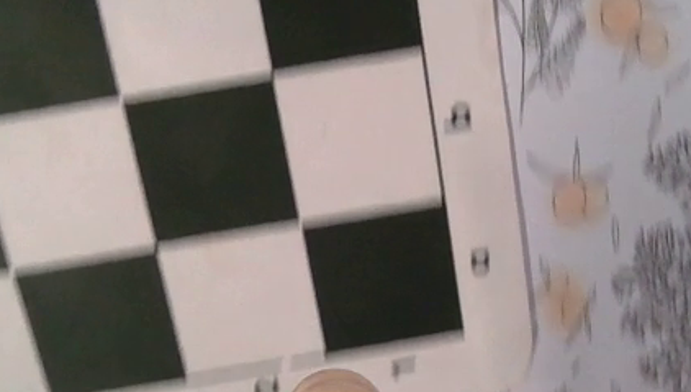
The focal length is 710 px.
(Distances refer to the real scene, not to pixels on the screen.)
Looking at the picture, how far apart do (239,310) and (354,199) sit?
0.136 ft

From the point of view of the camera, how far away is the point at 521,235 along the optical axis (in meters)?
0.18

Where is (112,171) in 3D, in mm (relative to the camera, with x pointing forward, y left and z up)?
(174, 58, 6)

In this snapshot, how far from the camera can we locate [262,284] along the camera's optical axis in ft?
0.59

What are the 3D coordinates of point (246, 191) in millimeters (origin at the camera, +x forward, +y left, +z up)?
(177, 25, 1)

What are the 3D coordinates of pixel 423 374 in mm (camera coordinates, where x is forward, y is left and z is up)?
(188, -21, -49)

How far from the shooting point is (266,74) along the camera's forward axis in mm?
173

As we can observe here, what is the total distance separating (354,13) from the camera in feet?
0.57

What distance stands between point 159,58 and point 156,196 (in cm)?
3.3

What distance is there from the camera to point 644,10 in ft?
0.59

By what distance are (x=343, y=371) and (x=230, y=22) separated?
3.72 inches

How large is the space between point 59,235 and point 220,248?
4.0 cm

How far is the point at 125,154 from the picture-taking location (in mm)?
174

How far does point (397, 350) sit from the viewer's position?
0.611ft

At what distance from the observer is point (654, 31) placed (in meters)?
0.18

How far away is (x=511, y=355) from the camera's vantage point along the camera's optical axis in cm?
18.8

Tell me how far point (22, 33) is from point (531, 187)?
13.0 cm

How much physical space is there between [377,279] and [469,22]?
68 millimetres
